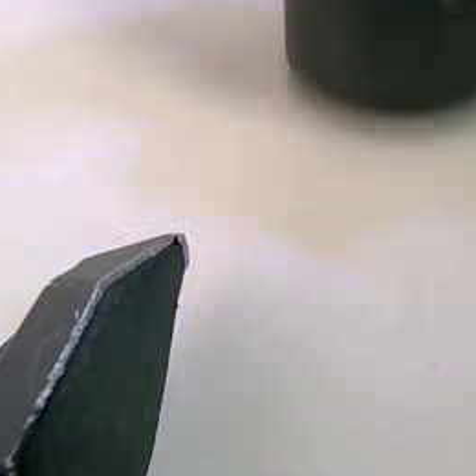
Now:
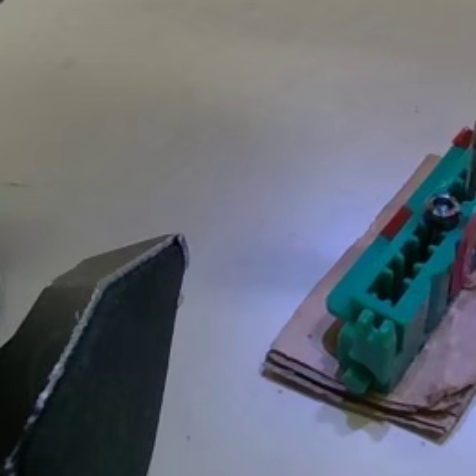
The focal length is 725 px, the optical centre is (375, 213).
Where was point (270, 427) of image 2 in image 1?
out of view
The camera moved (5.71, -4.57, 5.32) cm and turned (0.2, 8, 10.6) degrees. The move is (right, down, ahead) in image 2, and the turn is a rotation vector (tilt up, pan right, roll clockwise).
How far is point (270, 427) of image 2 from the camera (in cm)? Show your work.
In image 1: out of view, so can't triangulate
Depth ≈ 9.4 cm
